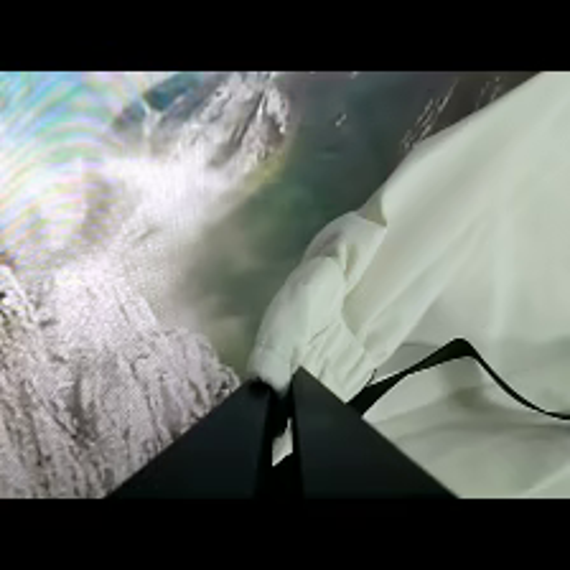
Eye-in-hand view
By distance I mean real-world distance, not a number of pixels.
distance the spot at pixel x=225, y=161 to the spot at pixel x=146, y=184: 32 mm
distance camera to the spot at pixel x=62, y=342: 236 mm
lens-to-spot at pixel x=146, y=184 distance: 231 mm
